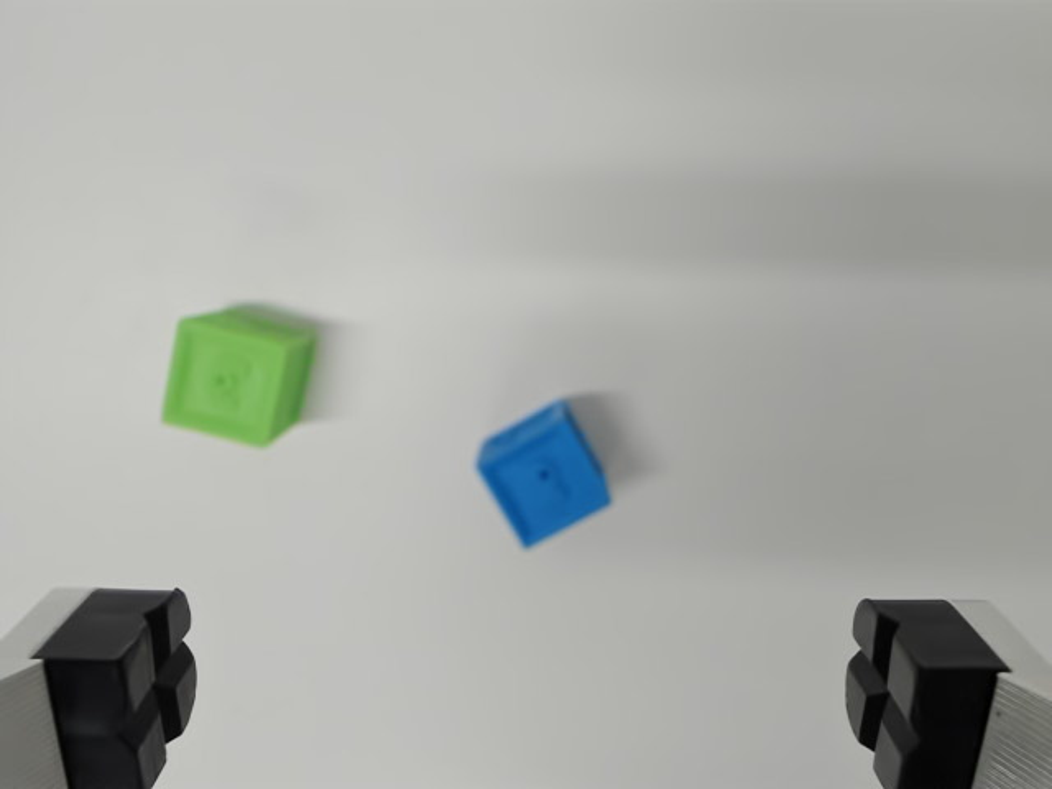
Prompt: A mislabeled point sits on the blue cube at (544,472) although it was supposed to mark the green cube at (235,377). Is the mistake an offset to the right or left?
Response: right

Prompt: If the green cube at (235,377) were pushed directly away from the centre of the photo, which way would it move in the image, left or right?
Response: left

